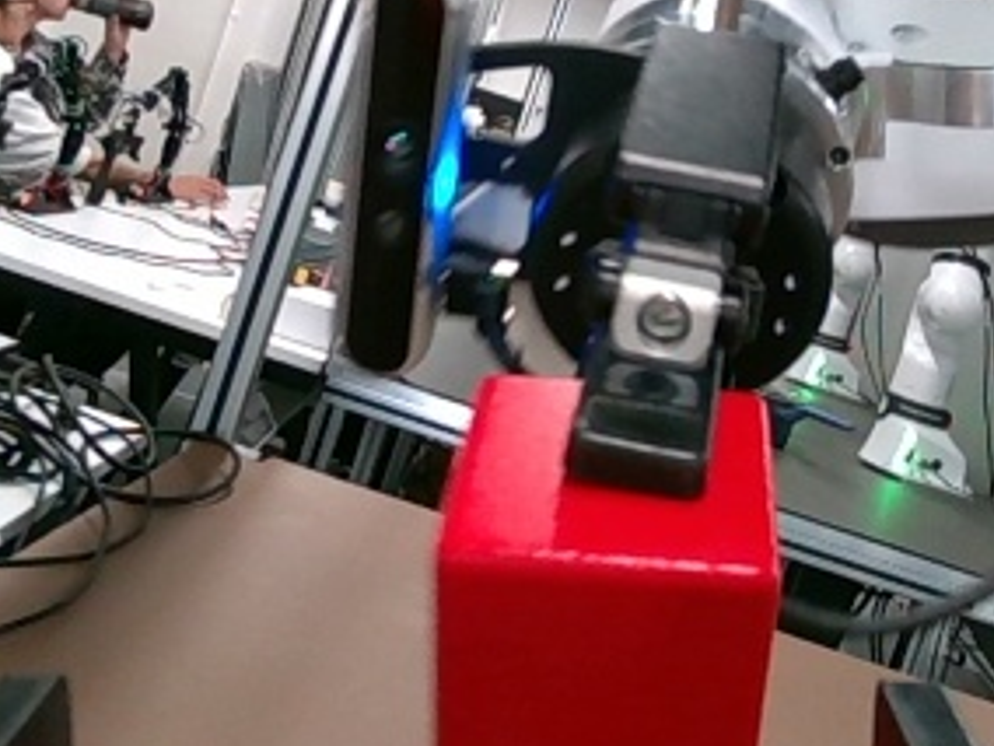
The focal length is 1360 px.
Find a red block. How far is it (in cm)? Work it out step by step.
Location: (603, 614)
Edge pixels: (439, 582), (774, 608)
Size in pixels = sqrt((774 - 439)^2 + (608 - 582)^2) = 336 px
Physical size: about 6.7 cm
Distance = focal length * physical size / size in pixels = 1360 * 6.7 / 336 = 27.1 cm
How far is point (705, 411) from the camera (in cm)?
29.6
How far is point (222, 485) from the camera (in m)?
1.22
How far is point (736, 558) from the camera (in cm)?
27.0
